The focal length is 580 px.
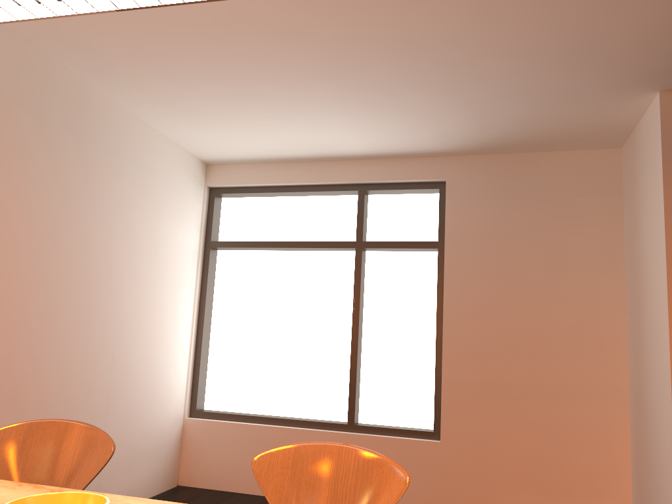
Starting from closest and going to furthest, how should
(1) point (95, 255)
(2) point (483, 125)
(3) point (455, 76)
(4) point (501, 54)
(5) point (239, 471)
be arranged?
(4) point (501, 54)
(3) point (455, 76)
(1) point (95, 255)
(2) point (483, 125)
(5) point (239, 471)

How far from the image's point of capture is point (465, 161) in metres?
5.04

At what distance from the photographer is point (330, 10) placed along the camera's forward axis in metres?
2.99

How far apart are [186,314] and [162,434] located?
3.48 ft

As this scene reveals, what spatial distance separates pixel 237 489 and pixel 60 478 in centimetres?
375

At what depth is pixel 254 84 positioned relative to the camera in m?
3.88

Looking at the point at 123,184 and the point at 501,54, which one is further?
the point at 123,184

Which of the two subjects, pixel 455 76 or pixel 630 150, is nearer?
pixel 455 76

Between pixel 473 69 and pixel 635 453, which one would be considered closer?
pixel 473 69

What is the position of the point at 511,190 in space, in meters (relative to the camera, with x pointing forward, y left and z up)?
(4.89, -1.47, 0.52)

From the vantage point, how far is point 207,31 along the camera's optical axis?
3.25 metres

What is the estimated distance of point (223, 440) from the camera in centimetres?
520

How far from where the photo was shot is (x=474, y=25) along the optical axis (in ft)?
10.0

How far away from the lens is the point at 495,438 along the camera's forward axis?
4593mm

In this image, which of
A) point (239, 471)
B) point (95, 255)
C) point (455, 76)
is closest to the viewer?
point (455, 76)

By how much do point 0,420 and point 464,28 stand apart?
3353 millimetres

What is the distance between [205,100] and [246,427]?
2830 mm

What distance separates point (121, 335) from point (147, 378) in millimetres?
527

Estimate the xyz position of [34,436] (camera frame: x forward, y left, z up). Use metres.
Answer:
(1.70, 0.88, -0.54)

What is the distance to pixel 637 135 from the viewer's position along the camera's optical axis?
166 inches

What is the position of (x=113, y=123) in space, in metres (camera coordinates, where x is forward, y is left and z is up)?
(4.27, 1.63, 0.95)

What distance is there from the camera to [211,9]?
9.94 feet

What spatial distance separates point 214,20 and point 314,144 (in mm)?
1936
